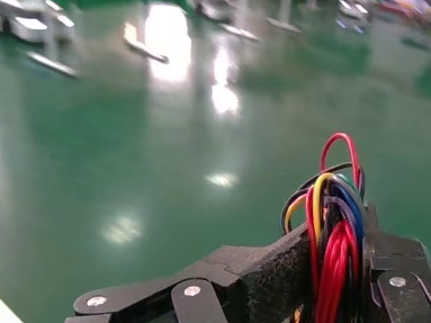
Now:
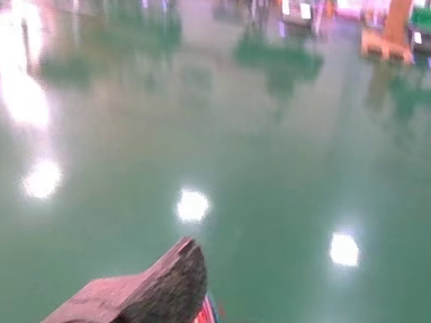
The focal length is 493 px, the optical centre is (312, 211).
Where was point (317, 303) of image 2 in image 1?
out of view
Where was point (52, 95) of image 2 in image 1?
[249, 102]
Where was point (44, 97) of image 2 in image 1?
[242, 103]
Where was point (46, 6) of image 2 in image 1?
[260, 24]
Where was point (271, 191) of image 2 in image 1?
out of view
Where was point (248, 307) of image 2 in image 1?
out of view
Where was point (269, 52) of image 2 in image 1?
out of view
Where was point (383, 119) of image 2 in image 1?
out of view
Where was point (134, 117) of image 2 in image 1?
[316, 129]
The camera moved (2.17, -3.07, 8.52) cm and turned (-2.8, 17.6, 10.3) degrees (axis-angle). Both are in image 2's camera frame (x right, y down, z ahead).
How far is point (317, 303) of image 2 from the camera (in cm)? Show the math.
Match in image 1: out of view, so can't triangulate
Depth by eye: about 180.0 cm
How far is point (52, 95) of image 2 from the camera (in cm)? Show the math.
Match in image 1: (249, 102)
Lens distortion: small
With the camera's turn undone = (249, 102) rotated by (2.8, -17.6, -10.3) degrees = (58, 93)
Disparity in x = 58 - 52 = 6 px, too small to triangulate
Depth by eye: about 282.0 cm
